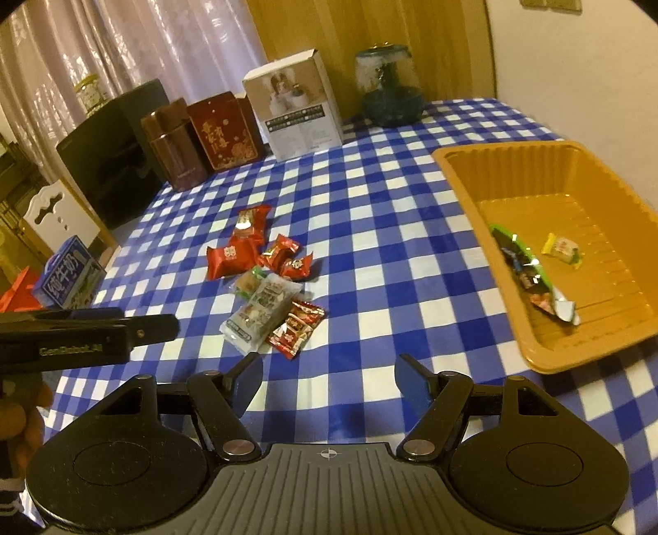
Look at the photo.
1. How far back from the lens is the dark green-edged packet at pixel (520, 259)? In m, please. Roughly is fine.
0.23 m
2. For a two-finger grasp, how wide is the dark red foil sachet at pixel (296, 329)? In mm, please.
27 mm
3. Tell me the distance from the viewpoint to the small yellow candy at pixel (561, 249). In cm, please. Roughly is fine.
23 cm
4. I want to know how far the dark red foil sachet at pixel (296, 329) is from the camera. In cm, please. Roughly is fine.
27 cm
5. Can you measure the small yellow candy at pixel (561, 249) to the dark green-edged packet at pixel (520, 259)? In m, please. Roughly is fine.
0.06 m
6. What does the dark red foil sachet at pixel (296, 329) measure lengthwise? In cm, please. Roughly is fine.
5 cm
